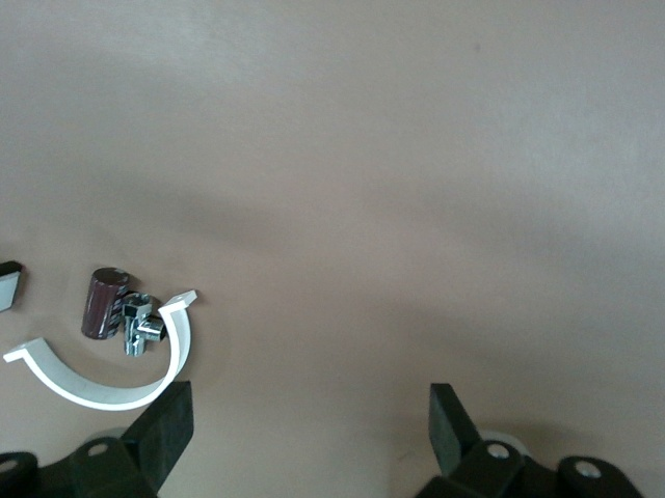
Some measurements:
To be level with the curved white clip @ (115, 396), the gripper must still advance 22.7 cm.
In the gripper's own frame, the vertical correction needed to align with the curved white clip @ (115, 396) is 10.2 cm down.
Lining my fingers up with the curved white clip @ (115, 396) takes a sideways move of 21.0 cm to the left.
